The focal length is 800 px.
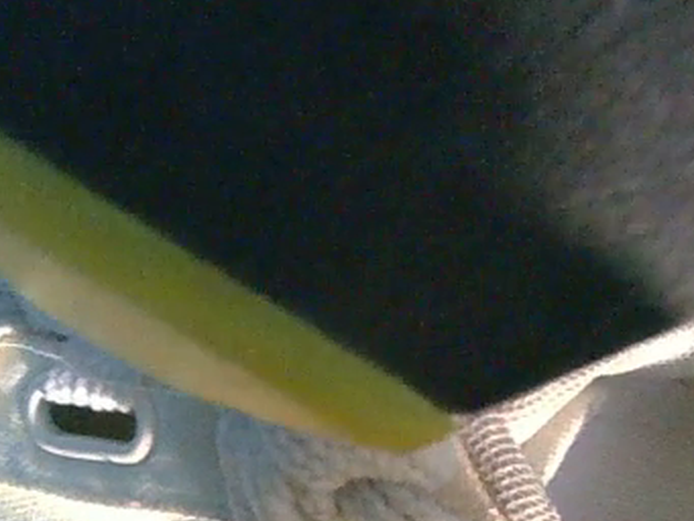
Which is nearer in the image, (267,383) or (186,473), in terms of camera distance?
(267,383)

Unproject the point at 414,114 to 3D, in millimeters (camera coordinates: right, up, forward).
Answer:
(3, 6, 32)

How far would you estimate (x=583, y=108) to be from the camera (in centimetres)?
3.1

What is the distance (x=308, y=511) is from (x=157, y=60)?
0.064 m

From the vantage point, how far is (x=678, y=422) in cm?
13.0

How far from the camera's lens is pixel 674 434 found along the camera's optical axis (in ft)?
0.424

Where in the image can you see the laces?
(379,517)

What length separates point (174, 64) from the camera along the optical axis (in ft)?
0.108

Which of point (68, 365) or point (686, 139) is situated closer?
point (686, 139)

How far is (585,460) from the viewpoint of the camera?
133mm

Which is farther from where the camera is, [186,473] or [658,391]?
[658,391]

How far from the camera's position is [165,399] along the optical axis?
4.03 inches

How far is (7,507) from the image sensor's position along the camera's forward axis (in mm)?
115

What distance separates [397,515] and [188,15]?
0.207 ft

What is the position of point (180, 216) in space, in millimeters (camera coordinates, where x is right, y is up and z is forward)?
(-7, 2, 36)

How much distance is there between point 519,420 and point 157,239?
0.219 ft

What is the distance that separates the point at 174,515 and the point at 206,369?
0.073m

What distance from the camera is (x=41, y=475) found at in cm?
11.2
